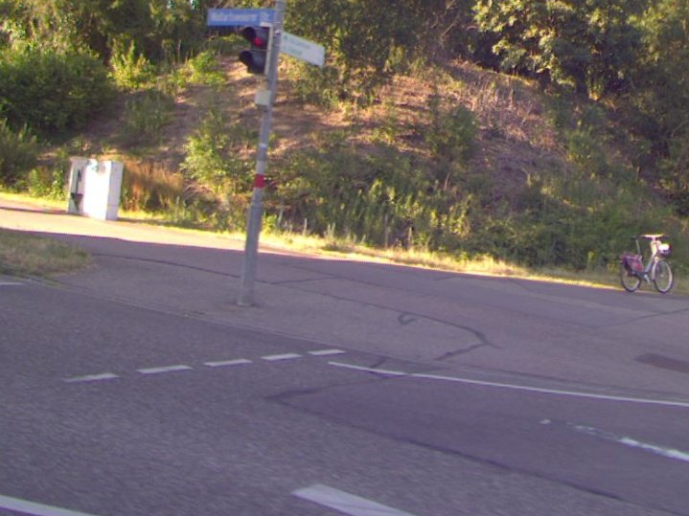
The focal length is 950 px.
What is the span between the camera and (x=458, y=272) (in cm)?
1768

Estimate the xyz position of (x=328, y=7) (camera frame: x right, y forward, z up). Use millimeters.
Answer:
(-383, 23225, 5968)

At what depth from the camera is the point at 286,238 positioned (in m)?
19.0

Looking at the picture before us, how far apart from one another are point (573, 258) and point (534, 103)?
13.6 metres

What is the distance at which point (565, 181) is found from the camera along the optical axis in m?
26.2

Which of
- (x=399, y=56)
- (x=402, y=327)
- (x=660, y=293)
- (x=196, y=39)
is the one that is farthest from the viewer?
(x=196, y=39)

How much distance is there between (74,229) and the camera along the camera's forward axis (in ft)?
56.7

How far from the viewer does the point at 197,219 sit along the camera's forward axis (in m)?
21.4

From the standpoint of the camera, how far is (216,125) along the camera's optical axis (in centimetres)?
2247

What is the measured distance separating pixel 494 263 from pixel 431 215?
7.05ft

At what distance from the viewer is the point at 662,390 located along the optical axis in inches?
374

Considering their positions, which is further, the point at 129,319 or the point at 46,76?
the point at 46,76

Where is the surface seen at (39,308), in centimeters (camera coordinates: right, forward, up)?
(-297, 969, -47)

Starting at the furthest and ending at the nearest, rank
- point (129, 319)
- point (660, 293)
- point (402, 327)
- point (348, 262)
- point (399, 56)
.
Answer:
point (399, 56)
point (660, 293)
point (348, 262)
point (402, 327)
point (129, 319)

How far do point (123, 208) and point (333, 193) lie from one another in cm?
495

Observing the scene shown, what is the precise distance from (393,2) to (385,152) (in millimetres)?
4690

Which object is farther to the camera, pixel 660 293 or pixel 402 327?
pixel 660 293

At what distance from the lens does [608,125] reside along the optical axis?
36.8 metres

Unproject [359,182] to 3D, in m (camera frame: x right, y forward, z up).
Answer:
(0.37, 21.70, 1.68)

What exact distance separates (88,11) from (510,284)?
18.9 m

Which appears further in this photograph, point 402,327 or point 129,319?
point 402,327

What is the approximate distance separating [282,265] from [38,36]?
725 inches

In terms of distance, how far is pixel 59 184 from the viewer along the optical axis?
22.6 m
